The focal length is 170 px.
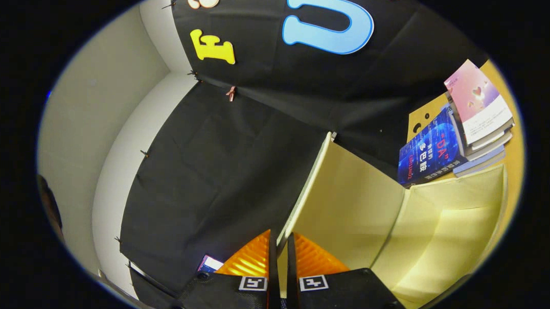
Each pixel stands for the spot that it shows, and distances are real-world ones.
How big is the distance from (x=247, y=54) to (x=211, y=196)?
911mm

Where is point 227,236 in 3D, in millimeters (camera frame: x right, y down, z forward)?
(-262, 498, 769)

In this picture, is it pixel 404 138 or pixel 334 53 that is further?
pixel 404 138

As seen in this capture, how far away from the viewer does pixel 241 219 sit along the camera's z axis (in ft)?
2.633

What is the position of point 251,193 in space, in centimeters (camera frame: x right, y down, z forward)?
(-12.6, 23.2, 85.3)

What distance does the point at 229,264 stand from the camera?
79 mm

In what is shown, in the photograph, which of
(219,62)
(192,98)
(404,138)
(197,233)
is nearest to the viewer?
(404,138)

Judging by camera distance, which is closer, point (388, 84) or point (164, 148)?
point (388, 84)

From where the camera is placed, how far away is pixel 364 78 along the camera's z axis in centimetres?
54.9

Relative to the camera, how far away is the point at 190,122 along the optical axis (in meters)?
1.085

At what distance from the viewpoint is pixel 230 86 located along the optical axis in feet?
3.692

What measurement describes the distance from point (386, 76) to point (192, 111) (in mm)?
1232

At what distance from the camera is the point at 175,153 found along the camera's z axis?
998 millimetres

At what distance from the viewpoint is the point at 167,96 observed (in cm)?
150.4

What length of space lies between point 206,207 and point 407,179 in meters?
0.938

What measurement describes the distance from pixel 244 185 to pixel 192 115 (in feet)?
2.375

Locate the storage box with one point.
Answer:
(448, 228)

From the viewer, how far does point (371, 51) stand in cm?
40.4
